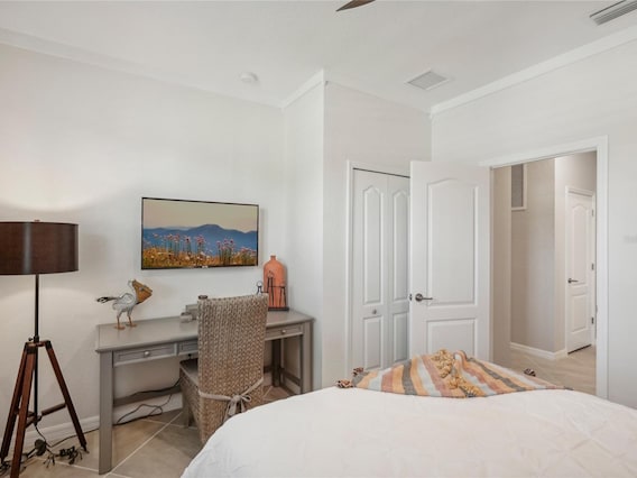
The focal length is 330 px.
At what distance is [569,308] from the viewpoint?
4.35 m

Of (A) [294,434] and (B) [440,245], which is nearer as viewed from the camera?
(A) [294,434]

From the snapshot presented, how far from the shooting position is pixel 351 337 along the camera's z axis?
9.62ft

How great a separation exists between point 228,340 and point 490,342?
2.41 meters

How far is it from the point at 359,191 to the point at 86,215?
87.0 inches

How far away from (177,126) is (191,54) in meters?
0.59

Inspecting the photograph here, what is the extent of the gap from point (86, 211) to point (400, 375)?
8.08 ft

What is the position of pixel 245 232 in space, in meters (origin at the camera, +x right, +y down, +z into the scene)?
(-0.70, -0.06, 3.09)

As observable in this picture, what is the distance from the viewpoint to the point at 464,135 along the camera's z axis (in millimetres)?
3260

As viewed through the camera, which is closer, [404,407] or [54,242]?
[404,407]

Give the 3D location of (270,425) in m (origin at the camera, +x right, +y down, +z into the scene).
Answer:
(-0.18, 0.68, 1.20)

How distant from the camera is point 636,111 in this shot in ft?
7.32

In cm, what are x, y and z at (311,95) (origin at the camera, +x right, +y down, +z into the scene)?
(-7, -128, 296)

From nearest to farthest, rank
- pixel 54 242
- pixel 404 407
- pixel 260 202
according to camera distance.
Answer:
pixel 404 407 → pixel 54 242 → pixel 260 202

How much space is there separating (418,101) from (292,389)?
10.1 feet

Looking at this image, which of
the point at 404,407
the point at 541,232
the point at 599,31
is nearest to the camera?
the point at 404,407

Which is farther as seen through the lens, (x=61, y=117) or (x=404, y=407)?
(x=61, y=117)

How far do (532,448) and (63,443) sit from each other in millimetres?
2865

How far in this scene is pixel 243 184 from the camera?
10.3 feet

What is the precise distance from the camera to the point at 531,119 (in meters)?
2.77

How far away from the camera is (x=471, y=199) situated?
3.05m

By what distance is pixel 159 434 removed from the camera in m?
2.41

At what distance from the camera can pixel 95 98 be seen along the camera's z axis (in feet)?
8.15
